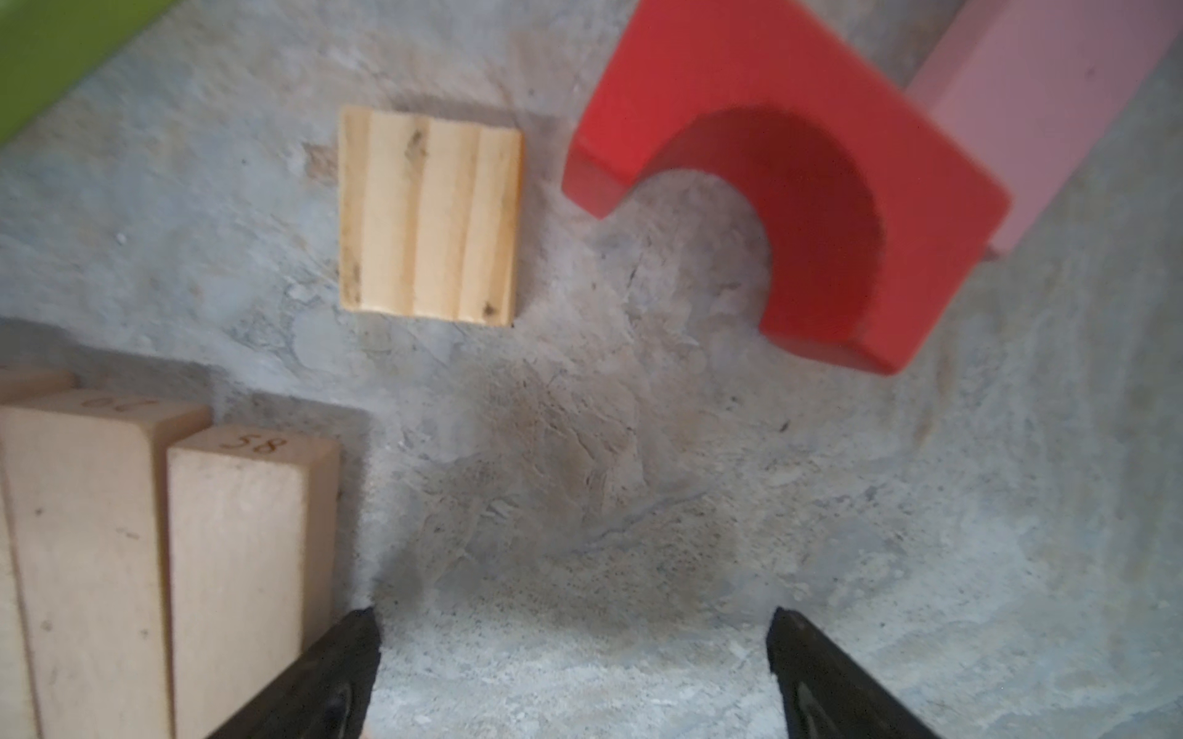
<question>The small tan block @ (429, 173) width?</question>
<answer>2.9 cm.</answer>
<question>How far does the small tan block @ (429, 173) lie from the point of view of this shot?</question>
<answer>6.8 cm.</answer>
